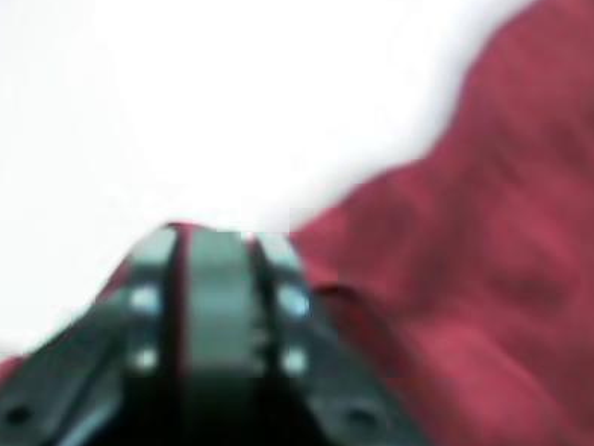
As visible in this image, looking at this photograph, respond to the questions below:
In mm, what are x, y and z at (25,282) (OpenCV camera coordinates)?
(-64, 14, 189)

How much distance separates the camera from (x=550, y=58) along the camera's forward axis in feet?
0.723

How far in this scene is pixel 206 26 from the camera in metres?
0.226

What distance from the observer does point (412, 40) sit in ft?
0.736

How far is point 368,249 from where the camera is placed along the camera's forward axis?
190 mm

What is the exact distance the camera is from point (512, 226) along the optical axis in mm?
197

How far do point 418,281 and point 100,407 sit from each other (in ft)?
0.368

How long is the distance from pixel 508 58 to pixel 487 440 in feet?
0.330

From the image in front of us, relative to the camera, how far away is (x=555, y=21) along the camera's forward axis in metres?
0.226

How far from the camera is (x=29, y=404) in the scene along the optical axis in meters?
0.082

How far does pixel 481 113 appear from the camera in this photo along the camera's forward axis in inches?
8.26

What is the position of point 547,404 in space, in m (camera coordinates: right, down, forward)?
(0.051, 0.038, 0.173)

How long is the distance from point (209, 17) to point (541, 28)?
3.33 inches

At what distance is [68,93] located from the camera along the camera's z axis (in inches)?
8.49

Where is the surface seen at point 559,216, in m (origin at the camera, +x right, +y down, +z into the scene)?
(0.060, -0.001, 0.200)
